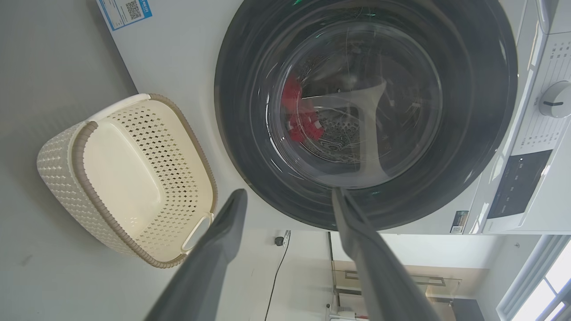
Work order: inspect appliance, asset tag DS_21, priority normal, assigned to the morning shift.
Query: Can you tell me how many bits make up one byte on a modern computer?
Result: Eight bits
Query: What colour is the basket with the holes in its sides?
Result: Cream with a tan rim
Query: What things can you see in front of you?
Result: I can see a front-loading washing machine with laundry inside, a plastic basket, a dark cable and my two gripper fingers.
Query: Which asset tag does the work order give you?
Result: DS_21
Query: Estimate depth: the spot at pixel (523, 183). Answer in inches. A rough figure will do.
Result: 15
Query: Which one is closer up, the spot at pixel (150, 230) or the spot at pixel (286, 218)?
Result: spot at pixel (150, 230)
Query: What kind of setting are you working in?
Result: An indoor laundry area
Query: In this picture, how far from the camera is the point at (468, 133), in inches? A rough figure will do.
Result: 14
